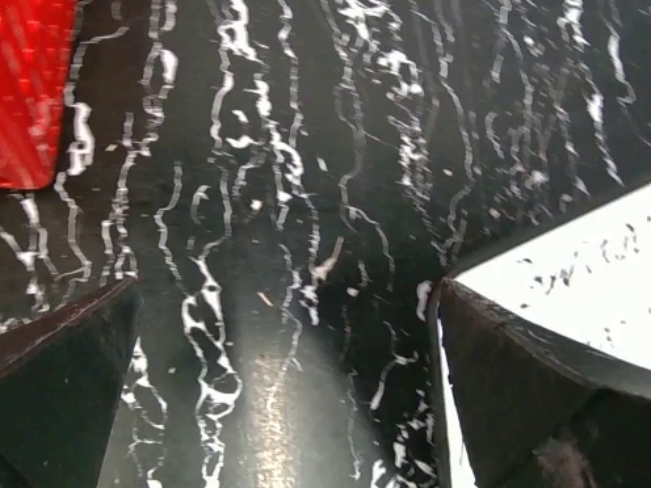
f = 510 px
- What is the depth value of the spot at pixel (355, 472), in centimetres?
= 33.5
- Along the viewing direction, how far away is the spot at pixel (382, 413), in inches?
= 13.7
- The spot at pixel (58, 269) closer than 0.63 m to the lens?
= yes
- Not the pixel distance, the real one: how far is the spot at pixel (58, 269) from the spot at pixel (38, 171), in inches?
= 2.5
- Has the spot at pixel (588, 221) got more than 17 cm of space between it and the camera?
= yes
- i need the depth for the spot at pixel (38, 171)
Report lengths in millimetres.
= 280
